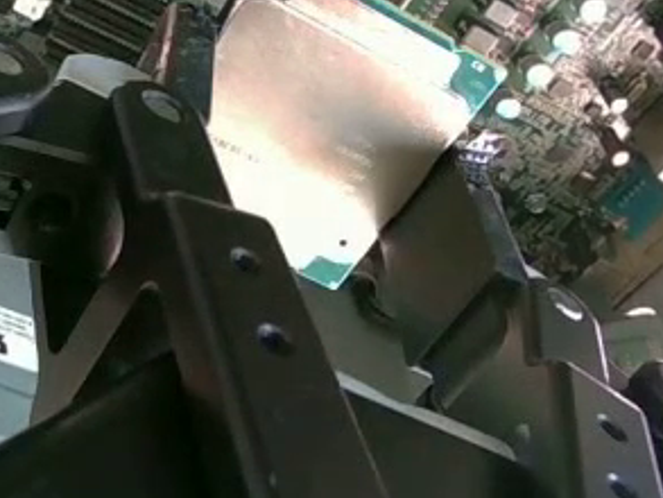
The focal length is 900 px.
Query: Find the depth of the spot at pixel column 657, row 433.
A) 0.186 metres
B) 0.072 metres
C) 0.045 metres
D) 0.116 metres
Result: D)
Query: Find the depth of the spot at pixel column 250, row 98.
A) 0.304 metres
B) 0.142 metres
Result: B)
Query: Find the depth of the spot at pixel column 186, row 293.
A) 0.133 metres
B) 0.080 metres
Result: B)
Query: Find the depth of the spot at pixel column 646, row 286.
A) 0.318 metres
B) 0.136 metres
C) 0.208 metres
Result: A)
